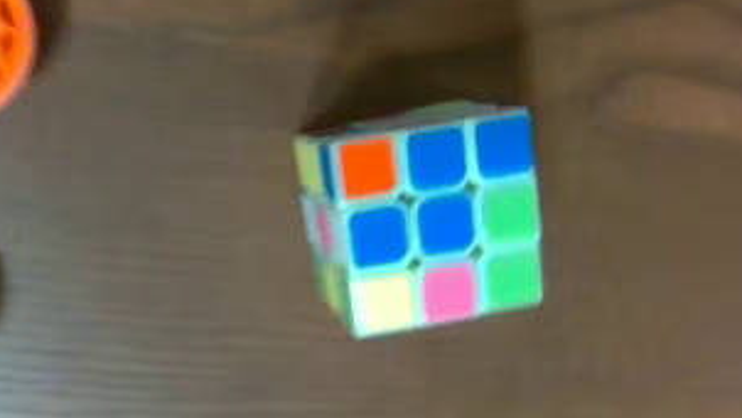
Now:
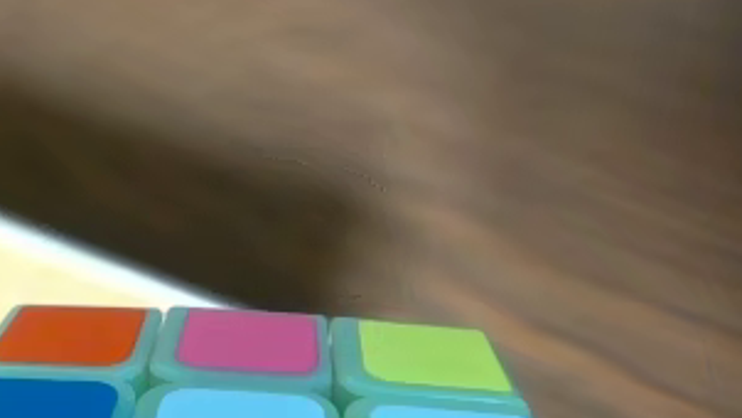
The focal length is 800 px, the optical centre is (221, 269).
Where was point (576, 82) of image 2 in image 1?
out of view
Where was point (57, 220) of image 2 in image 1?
out of view
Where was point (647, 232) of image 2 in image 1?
out of view
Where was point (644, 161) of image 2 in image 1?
out of view
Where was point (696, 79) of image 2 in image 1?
out of view
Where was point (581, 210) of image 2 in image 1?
out of view
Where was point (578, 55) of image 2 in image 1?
out of view
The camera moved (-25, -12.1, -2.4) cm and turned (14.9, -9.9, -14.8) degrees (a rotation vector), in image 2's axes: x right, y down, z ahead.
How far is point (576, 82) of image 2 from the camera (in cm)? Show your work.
Same point in image 1: out of view, so can't triangulate
Depth ~ 31.3 cm
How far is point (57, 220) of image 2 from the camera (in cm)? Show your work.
Same point in image 1: out of view, so can't triangulate
Depth ~ 33.0 cm
